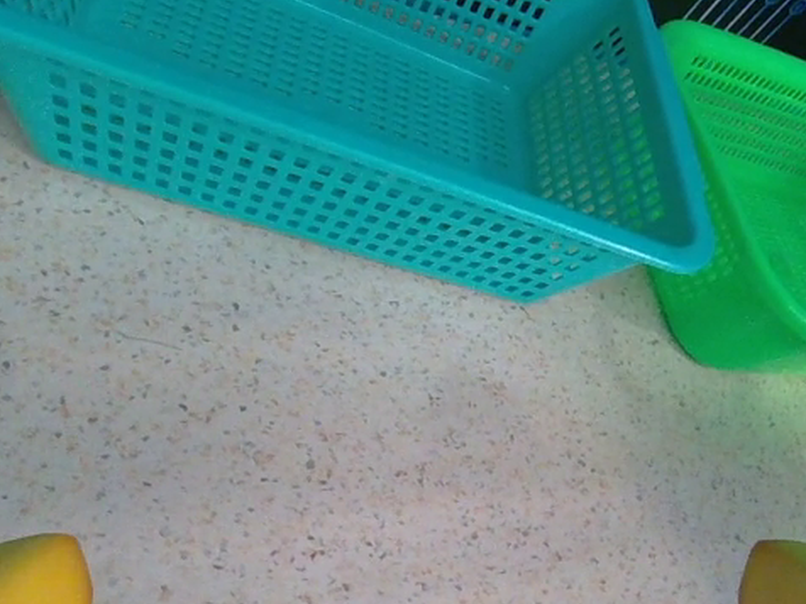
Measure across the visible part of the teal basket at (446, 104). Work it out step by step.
Real size ≈ 33.5 cm
Edges: (16, 114), (683, 114)
Apparent size = 683 - 16 = 667 px
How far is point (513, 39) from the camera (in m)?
0.47
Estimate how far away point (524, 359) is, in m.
0.38
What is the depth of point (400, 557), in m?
0.29
